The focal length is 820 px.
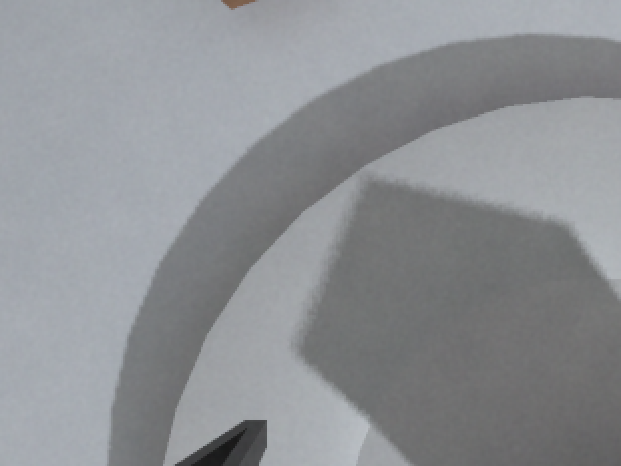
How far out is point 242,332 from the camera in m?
0.246

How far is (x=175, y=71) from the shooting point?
0.830ft

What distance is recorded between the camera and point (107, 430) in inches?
10.51

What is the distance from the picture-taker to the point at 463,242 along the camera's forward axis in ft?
0.786

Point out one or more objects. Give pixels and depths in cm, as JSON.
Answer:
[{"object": "plate", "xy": [577, 358], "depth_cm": 24.6}]

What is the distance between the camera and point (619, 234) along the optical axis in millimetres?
236
